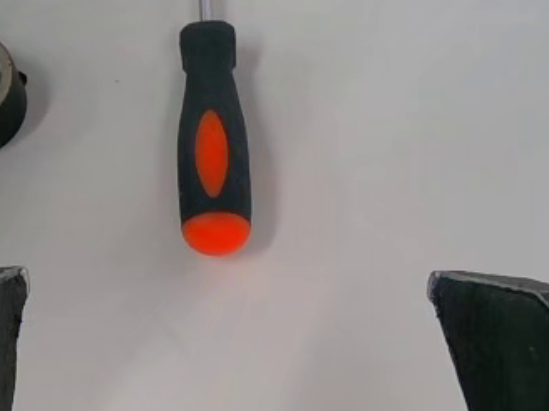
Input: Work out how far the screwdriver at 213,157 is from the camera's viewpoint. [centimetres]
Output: The camera is 23.9 centimetres from the screwdriver at 213,157.
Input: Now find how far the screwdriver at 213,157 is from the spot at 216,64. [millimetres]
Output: The distance is about 46 millimetres.
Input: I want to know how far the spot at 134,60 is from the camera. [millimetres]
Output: It's about 279 millimetres away.
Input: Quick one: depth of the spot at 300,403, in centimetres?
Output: I'd estimate 20.4 centimetres.
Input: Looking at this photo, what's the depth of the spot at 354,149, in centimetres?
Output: Maybe 25.6 centimetres.
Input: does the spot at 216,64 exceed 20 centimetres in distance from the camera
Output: Yes
